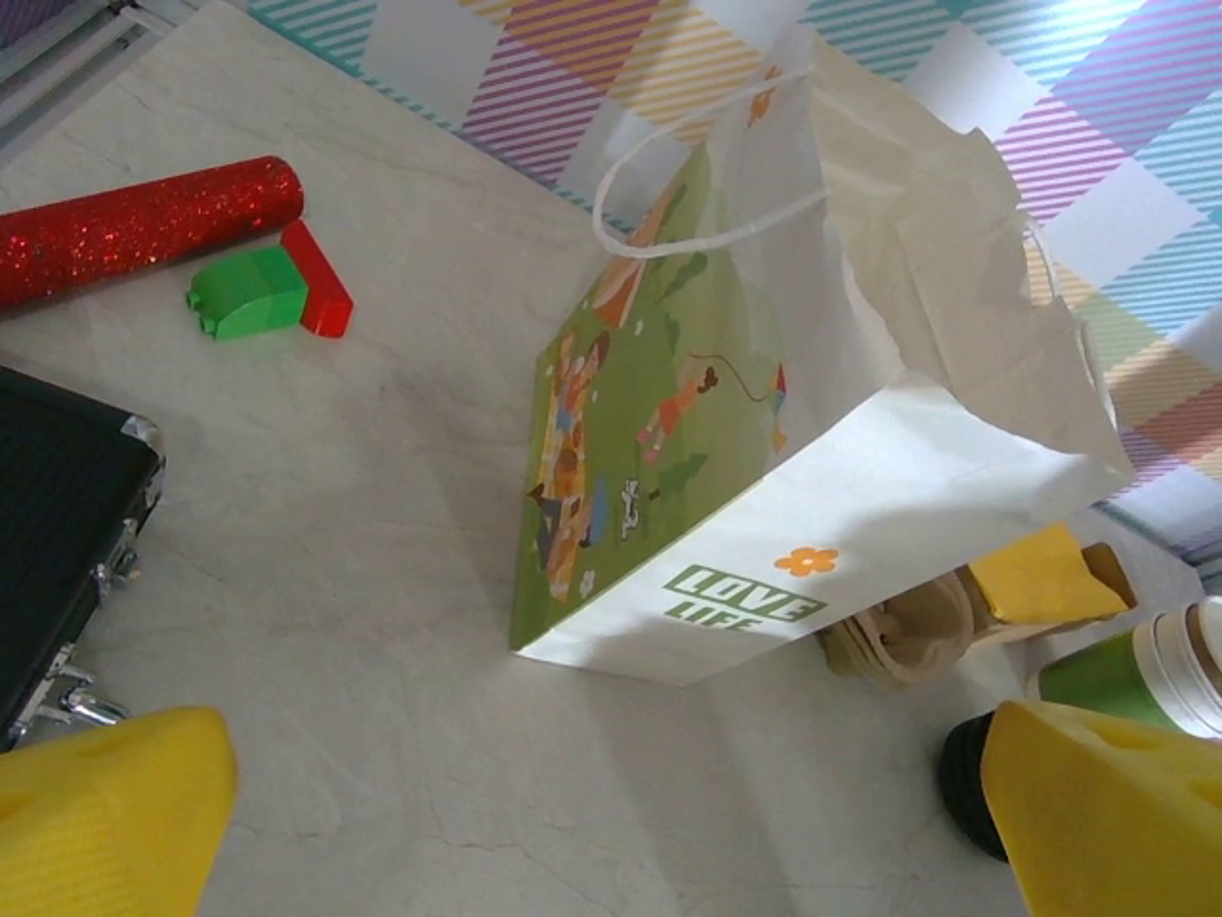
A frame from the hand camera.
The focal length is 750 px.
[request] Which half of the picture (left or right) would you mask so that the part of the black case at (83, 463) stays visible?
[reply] Right.
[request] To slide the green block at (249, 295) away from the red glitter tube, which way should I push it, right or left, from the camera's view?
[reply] Right.
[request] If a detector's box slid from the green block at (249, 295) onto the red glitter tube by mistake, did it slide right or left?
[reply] Left.
